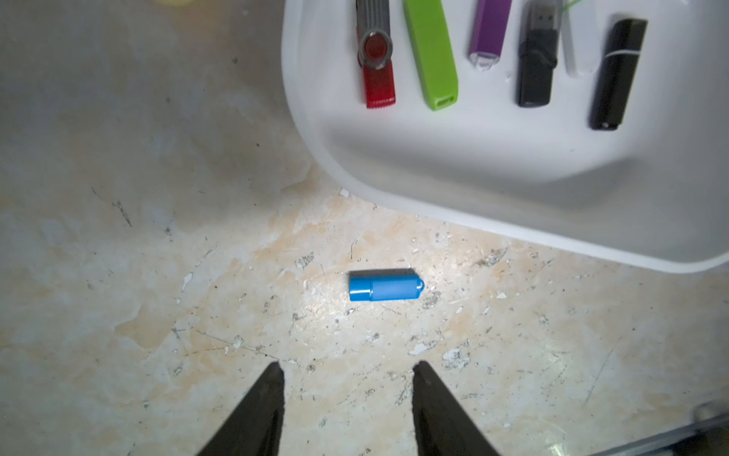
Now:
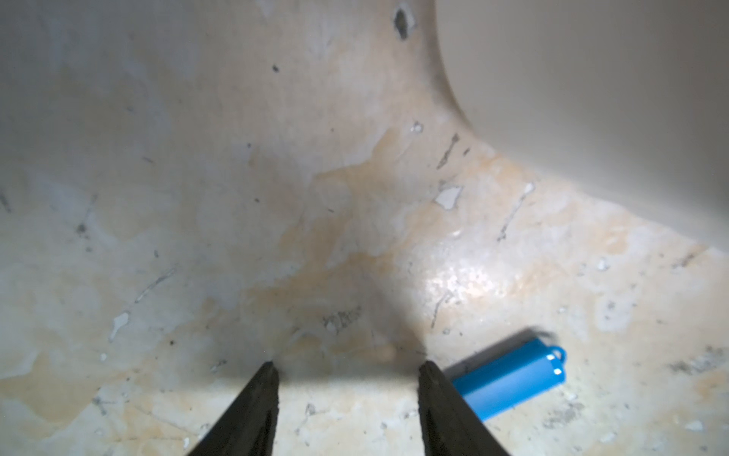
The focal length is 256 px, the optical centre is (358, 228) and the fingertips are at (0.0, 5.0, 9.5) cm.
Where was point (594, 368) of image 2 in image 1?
[439, 269]
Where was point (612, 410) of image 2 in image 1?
[456, 292]
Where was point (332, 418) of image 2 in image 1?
[308, 321]
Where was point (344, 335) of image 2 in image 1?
[307, 269]
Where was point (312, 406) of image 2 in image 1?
[296, 314]
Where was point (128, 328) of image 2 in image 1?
[192, 282]
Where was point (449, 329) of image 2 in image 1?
[360, 258]
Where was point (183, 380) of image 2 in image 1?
[223, 309]
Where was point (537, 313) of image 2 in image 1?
[402, 243]
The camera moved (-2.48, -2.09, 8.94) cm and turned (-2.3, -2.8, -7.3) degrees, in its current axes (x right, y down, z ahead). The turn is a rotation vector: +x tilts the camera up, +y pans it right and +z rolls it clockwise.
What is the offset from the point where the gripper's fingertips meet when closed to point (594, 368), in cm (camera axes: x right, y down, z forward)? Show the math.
In image 1: (439, 269)
Lens distortion: small
Without the rotation = (439, 269) rotated by (2.3, 2.8, 7.3) degrees = (447, 270)
Disparity in x = 447 − 594 = -147 px
Pixels from centre = 447 − 358 = 89 px
Depth = (focal length × move right − pixels from centre × move ahead) / disparity = (256 × (-2.48) − 89 × 8.94) / (-147) = (-634.88 − 795.66) / (-147) = -1430.54 / (-147) = 9.7 cm
Right of the camera ≈ 9.0 cm
Down from the camera ≈ 5.0 cm
Offset = (right, down, depth) − fingertips = (9.0, 5.0, 9.7) − (0.0, 5.0, 9.5) = (9.0, 0.0, 0.2) cm
Would the fingertips close on that exact spot? no
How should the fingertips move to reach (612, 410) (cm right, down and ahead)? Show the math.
In image 1: (456, 292)
Lens distortion: small
Without the rotation = (456, 292) rotated by (2.3, 2.8, 7.3) degrees = (461, 295)
Disparity in x = 461 − 612 = -151 px
Pixels from centre = 461 − 358 = 103 px
Depth = (focal length × move right − pixels from centre × move ahead) / disparity = (256 × (-2.48) − 103 × 8.94) / (-151) = (-634.88 − 920.82) / (-151) = -1555.7 / (-151) = 10.3 cm
Right of the camera ≈ 10.3 cm
Down from the camera ≈ 6.9 cm
Offset = (right, down, depth) − fingertips = (10.3, 6.9, 10.3) − (0.0, 5.0, 9.5) = (10.3, 1.9, 0.8) cm
Would the fingertips close on that exact spot? no
